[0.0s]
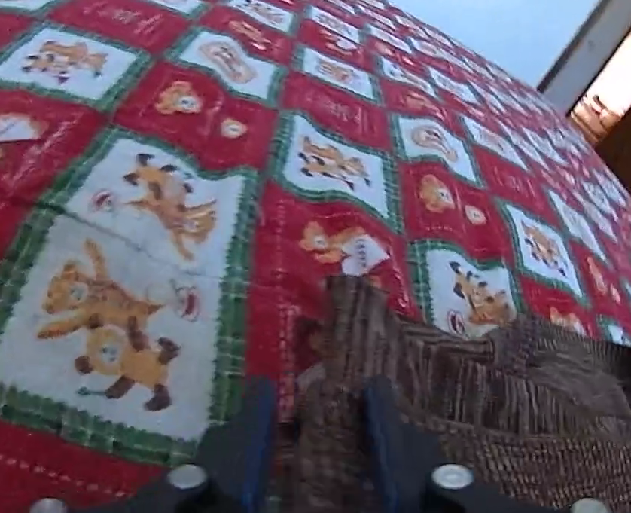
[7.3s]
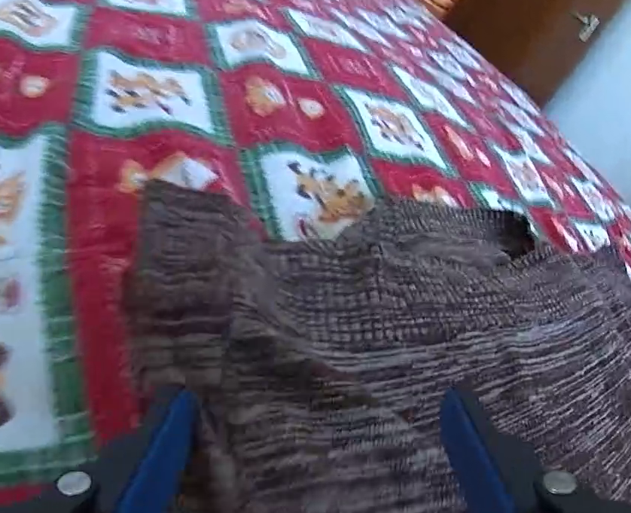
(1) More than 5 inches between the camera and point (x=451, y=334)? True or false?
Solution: True
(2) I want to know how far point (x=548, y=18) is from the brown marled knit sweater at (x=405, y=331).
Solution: Straight line: 102.0 inches.
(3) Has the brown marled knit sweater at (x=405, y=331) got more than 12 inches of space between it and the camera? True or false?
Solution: False
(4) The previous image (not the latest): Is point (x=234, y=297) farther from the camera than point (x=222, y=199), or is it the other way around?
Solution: Point (x=222, y=199) is deeper.
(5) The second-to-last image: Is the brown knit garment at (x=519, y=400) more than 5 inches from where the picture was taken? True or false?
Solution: True
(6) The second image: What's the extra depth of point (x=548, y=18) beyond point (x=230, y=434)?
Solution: by 75.4 inches
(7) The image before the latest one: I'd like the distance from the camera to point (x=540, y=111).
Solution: I'd estimate 35.7 inches.
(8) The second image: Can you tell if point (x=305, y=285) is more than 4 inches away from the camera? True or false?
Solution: True
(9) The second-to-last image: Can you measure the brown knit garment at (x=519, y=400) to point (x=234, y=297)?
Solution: It comes to 5.1 inches.
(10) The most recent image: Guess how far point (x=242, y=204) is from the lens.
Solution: About 8.3 inches.
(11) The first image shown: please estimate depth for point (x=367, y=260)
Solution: Somewhere near 9.1 inches.
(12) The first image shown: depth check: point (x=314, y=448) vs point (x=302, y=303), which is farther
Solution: It's point (x=302, y=303).
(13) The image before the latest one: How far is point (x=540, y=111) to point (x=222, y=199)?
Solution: Best guess: 36.8 inches.
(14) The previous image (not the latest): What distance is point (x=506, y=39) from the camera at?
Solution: The camera is 75.7 inches from point (x=506, y=39).
